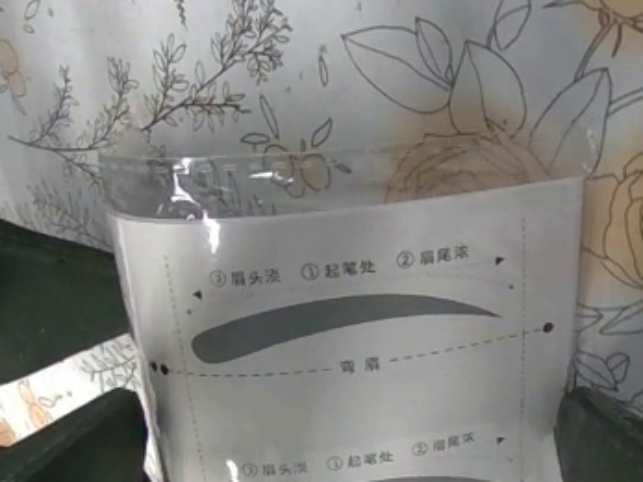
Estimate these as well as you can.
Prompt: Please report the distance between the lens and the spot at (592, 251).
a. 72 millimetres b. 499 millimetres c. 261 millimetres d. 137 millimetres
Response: d

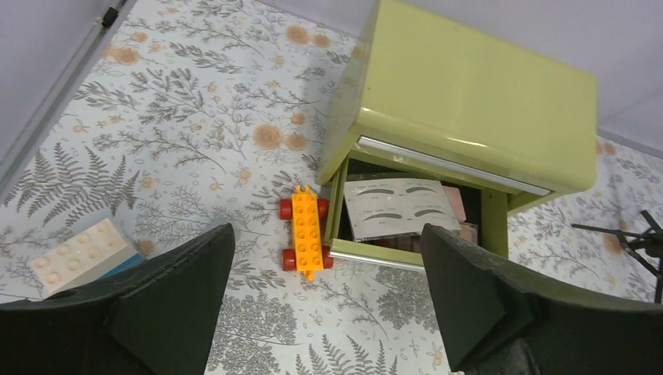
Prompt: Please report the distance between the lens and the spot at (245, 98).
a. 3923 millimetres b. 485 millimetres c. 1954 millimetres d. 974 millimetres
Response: b

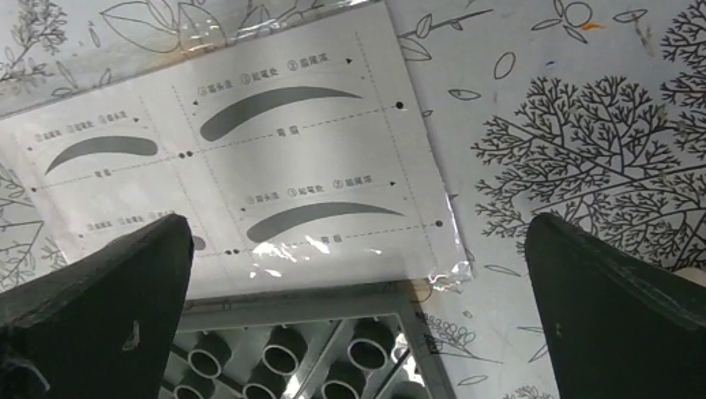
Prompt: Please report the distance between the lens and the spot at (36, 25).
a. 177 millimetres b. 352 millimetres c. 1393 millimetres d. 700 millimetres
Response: a

